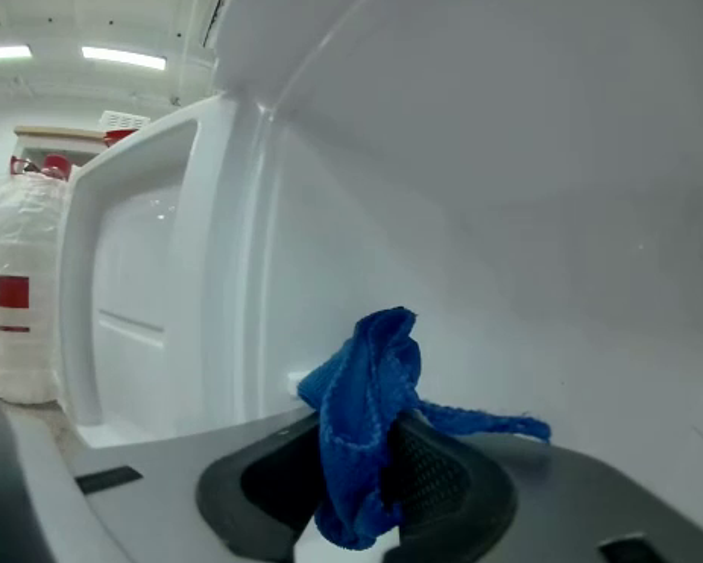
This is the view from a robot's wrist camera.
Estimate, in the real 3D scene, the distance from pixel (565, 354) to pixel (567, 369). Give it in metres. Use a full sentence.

Going straight from pixel (565, 354) to pixel (567, 369) covers 0.011 m.

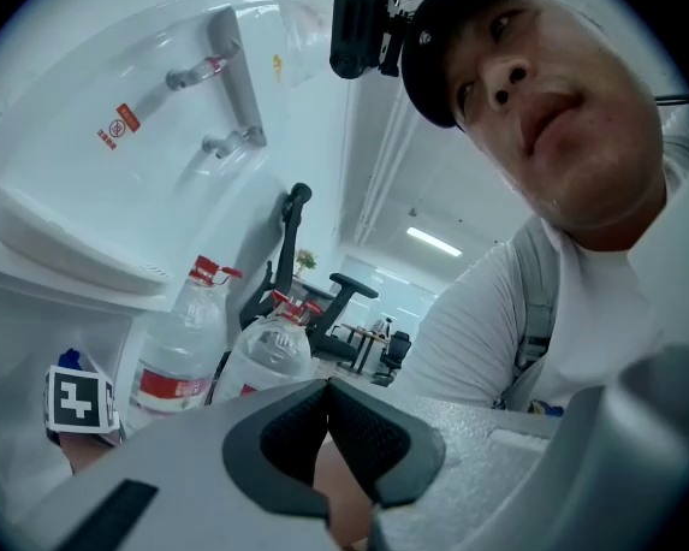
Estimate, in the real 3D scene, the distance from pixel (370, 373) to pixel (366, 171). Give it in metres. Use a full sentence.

Going straight from pixel (370, 373) to pixel (366, 171) covers 3.820 m.

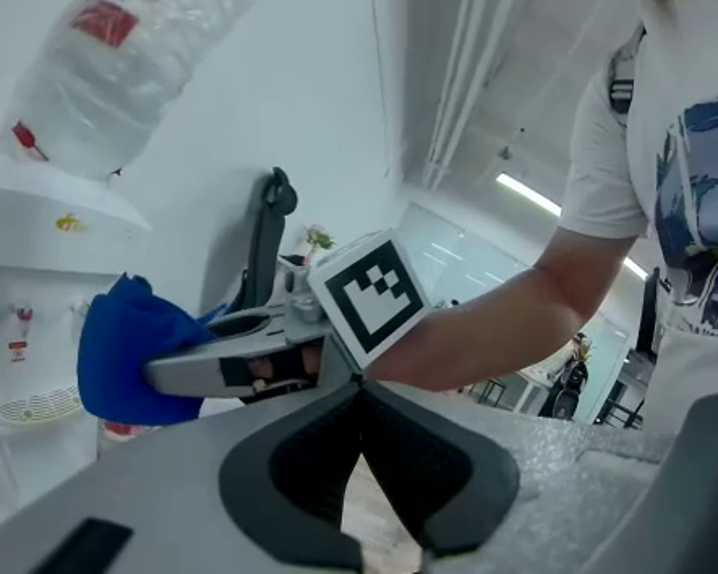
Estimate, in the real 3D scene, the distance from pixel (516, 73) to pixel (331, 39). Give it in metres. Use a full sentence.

Going straight from pixel (516, 73) to pixel (331, 39) covers 2.487 m.

